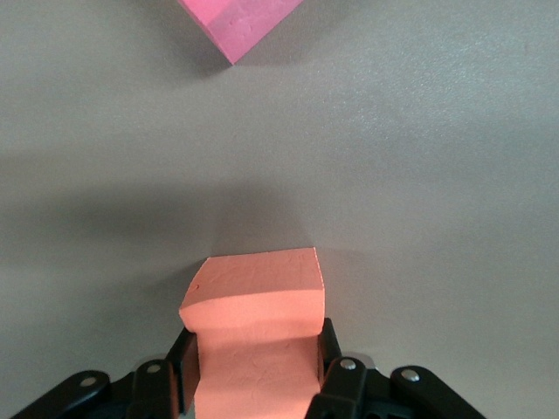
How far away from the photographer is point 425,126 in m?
0.177

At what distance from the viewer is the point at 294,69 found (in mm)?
173

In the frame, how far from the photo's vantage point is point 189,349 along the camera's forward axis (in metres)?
0.130

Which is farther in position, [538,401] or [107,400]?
[538,401]

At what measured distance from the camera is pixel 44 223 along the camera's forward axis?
0.191 meters

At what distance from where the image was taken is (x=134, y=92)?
0.177m

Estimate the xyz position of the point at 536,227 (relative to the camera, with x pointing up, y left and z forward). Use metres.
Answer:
(-0.009, -0.142, 0.186)

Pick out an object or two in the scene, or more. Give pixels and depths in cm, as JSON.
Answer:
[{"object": "small orange matte foam cube", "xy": [255, 301], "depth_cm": 13.3}]

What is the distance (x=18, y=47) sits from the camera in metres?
0.174

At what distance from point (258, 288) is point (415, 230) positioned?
10.0 cm

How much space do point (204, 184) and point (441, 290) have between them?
0.148m

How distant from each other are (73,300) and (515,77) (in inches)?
10.80

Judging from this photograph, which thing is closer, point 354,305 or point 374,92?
point 374,92

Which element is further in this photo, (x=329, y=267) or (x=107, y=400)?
(x=329, y=267)

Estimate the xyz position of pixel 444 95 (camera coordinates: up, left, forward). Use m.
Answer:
(0.060, -0.084, 0.174)

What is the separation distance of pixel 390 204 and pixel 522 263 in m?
0.084

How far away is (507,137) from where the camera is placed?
0.582ft

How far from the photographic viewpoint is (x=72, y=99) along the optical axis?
0.178 meters
